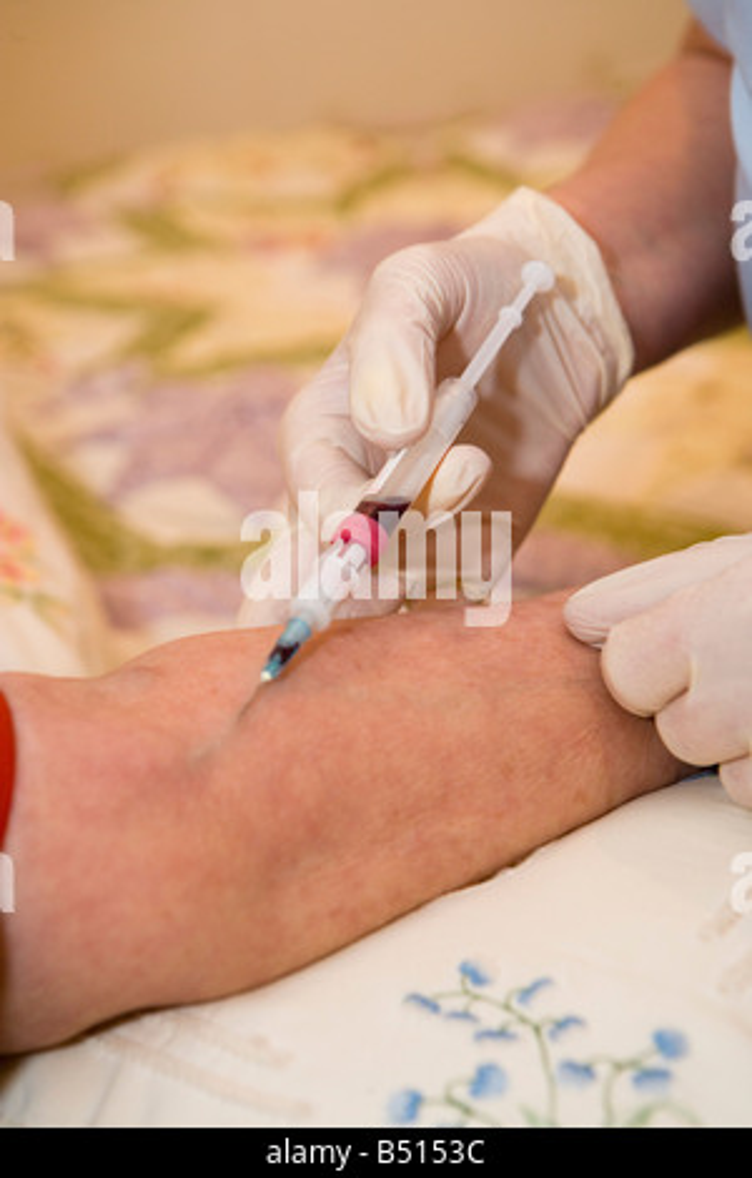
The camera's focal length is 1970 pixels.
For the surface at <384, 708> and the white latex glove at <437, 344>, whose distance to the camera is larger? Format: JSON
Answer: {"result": "white latex glove at <437, 344>"}
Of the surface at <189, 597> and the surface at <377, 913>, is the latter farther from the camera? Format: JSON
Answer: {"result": false}
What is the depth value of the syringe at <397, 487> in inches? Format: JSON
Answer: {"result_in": 22.8}
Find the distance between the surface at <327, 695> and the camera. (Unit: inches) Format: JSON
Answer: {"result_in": 21.4}
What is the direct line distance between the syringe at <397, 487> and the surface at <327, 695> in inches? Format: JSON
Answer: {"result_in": 2.8}
